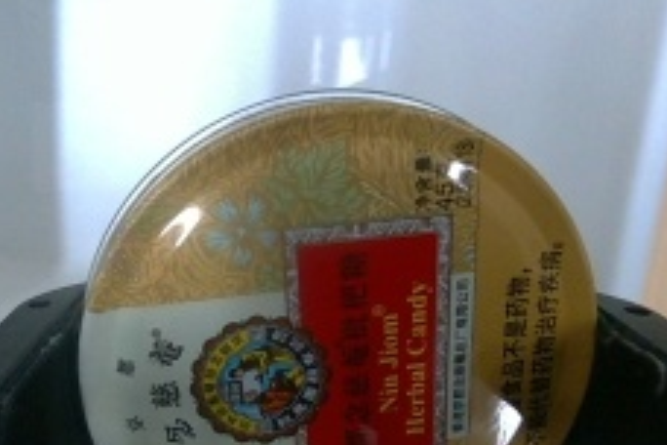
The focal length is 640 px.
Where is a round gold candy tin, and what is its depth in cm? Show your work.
Position in the image: (337, 323)
Edge pixels: (87, 312), (588, 362)
Apparent size = sqrt((588 - 87)^2 + (362 - 312)^2) = 503 px
Actual size ≈ 6.7 cm
Distance from the camera = focal length * actual size / apparent size = 640 * 6.7 / 503 = 8.5 cm
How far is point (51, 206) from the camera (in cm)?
23.2
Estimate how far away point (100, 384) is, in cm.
8.0
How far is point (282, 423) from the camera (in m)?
0.08
